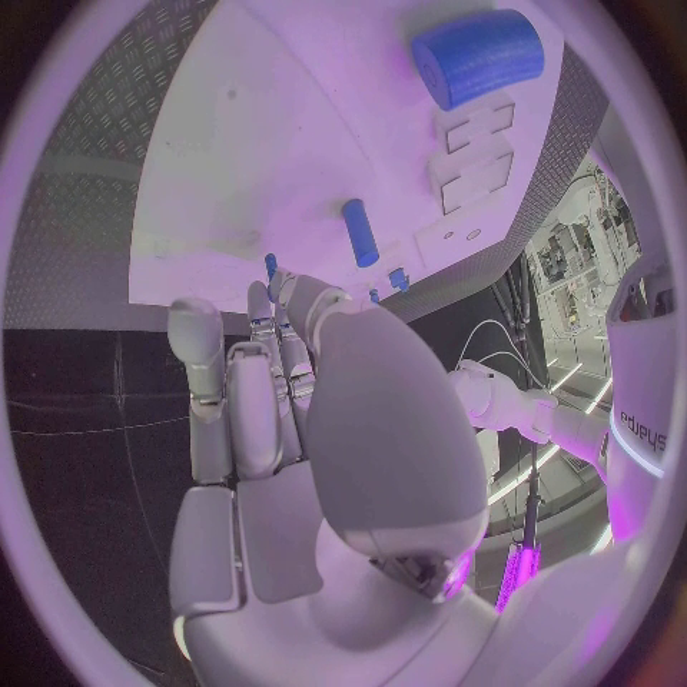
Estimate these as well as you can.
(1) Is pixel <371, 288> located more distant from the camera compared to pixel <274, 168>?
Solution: Yes
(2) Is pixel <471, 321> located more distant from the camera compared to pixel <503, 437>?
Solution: No
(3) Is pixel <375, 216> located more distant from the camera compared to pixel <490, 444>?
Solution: No
